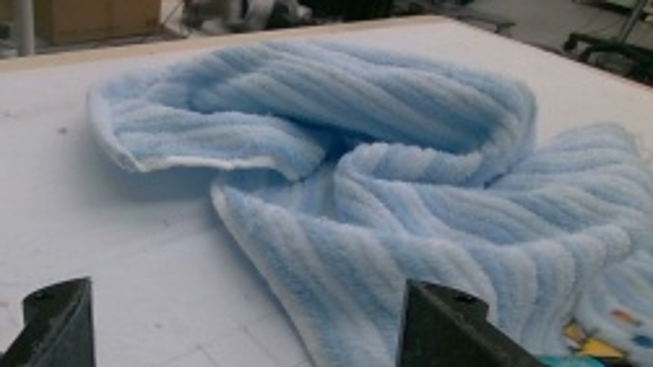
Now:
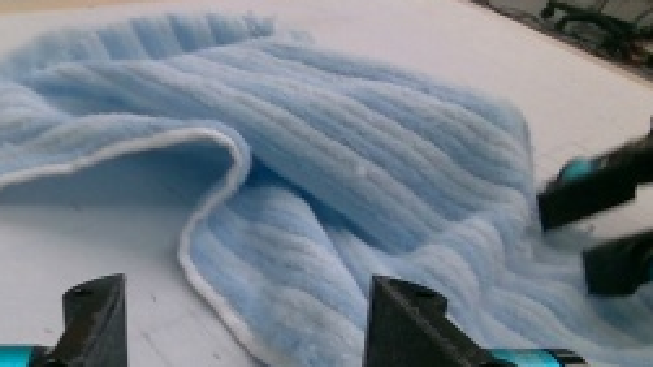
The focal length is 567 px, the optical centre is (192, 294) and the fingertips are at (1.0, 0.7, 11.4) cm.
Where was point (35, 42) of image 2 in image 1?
[118, 79]
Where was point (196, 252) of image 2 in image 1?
[277, 257]
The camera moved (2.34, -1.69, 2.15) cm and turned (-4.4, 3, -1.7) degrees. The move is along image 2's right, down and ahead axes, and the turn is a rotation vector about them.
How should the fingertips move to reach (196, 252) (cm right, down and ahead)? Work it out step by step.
Same point in image 1: (277, 257)
Lens distortion: small
Without the rotation = (277, 257) rotated by (4.4, -3, 1.7) degrees = (249, 215)
Disparity in x = 249 − 196 = 53 px
Pixels from centre = 249 − 192 = 57 px
Depth = (focal length × move right − pixels from centre × move ahead) ÷ disparity = (567 × 2.34 − 57 × 2.15) ÷ 53 = (1326.78 − 122.55) ÷ 53 = 1204.23 ÷ 53 = 22.7 cm
Right of the camera = (x − centre x) × depth ÷ focal length = (196 − 192) × 22.7 ÷ 567 = 0.2 cm
Down from the camera = (y − centre y) × depth ÷ focal length = (252 − 294) × 22.7 ÷ 567 = -1.7 cm
Offset = (right, down, depth) − fingertips = (0.2, -1.7, 22.7) − (1.0, 0.7, 11.4) = (-0.8, -2.4, 11.3) cm
If I closed now, would that point be between the fingertips? no
